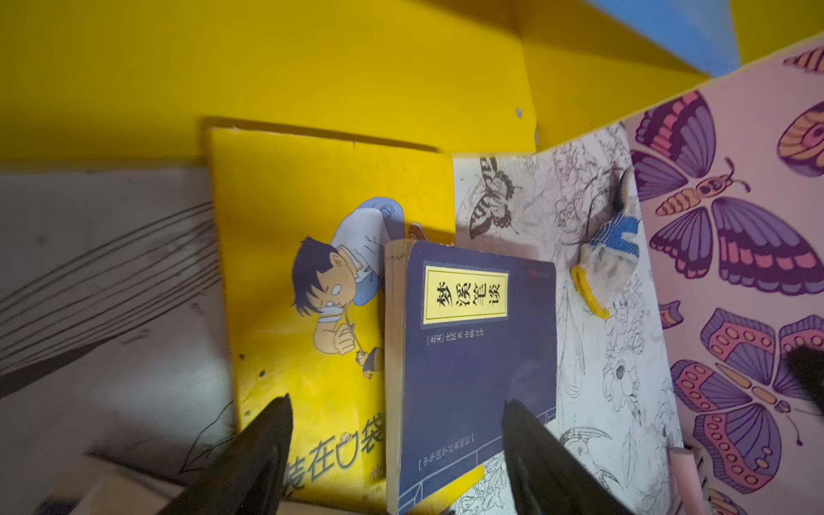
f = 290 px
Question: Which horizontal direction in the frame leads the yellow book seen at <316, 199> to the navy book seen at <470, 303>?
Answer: right

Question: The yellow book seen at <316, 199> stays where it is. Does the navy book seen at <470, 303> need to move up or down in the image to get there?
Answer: up

